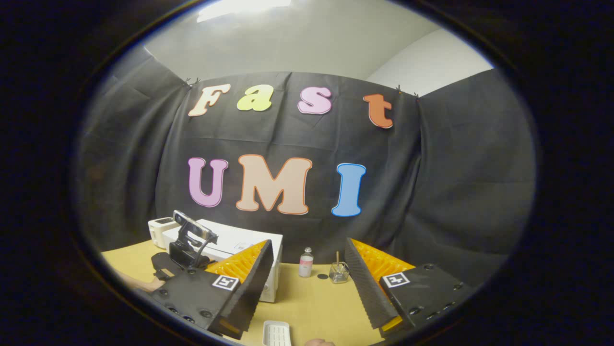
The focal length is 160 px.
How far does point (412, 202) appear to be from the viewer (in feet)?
2.428

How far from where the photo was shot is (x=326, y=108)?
30.20 inches

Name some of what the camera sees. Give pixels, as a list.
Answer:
- white tray (277, 333)

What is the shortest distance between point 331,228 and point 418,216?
20.08 inches

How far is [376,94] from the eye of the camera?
786 mm

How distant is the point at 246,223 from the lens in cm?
69.5

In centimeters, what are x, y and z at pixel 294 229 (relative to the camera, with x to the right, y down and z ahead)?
(-6.2, 30.5, 72.3)

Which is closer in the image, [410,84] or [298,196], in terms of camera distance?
[298,196]

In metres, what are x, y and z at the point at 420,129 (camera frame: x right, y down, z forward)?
(0.737, -0.343, 0.744)

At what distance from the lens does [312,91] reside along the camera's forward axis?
778 millimetres

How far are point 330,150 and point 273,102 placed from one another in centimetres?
44.8

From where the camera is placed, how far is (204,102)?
727 millimetres

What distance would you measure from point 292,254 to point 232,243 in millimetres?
400

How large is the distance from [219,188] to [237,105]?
550 millimetres

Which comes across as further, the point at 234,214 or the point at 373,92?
the point at 373,92

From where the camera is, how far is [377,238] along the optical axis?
30.31 inches

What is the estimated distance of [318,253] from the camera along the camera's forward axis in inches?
29.23

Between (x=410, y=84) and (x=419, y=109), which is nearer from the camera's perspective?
(x=419, y=109)
